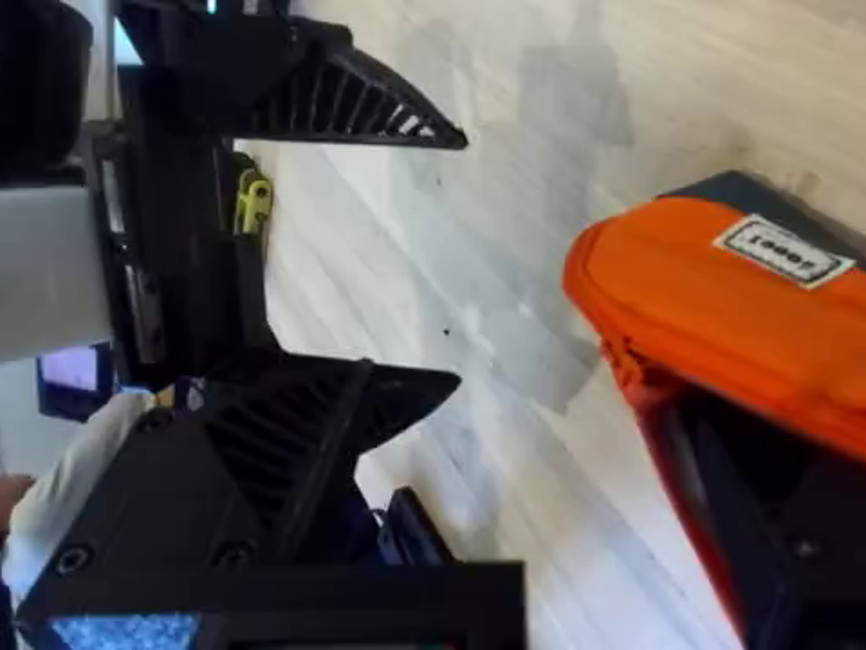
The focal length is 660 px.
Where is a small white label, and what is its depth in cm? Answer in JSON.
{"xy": [756, 241], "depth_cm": 21.2}
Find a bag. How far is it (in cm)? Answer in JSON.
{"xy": [733, 306], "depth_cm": 18.4}
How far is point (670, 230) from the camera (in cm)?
22.6
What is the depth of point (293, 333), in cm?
64.0
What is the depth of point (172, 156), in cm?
23.4
